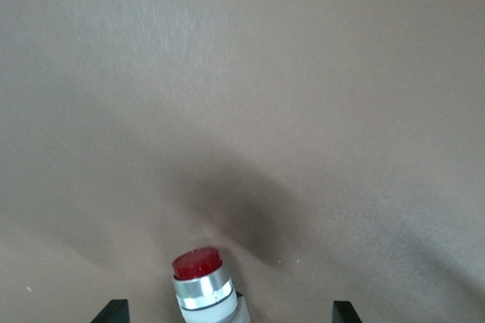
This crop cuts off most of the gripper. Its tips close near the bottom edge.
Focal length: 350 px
- gripper-frame offset to the red button: 0.014 m left, then 0.028 m up, then 0.000 m forward.
